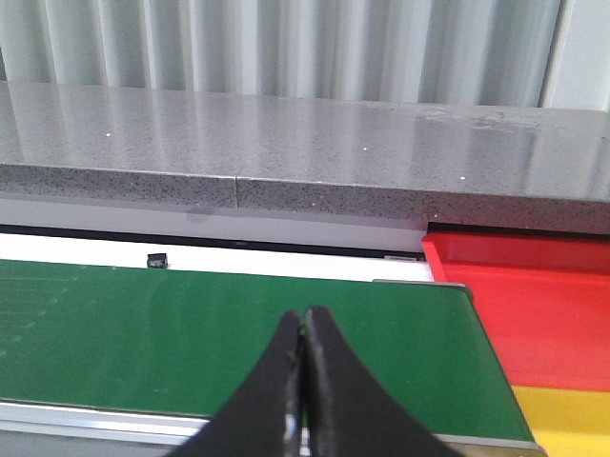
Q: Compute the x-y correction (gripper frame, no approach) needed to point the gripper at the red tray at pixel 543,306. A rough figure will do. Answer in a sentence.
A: The in-plane displacement from the gripper axis to the red tray at pixel 543,306 amounts to 24 centimeters right and 18 centimeters down.
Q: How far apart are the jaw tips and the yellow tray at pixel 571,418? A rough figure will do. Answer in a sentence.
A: I'd put it at 31 centimeters.
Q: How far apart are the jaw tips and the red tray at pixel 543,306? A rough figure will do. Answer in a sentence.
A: I'd put it at 45 centimeters.
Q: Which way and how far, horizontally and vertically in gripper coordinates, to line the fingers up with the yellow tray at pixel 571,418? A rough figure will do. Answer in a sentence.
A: The gripper should go 19 centimeters right and 18 centimeters down.
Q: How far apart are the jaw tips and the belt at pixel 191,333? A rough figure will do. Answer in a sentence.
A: I'd put it at 22 centimeters.
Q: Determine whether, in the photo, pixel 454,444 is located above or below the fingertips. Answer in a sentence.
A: In the photo, pixel 454,444 is below the fingertips.
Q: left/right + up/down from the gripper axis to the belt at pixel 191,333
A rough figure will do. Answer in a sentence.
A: To line the gripper up with the belt at pixel 191,333 in its own frame, it should move 8 centimeters left and 11 centimeters down.
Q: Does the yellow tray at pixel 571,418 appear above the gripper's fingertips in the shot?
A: No.
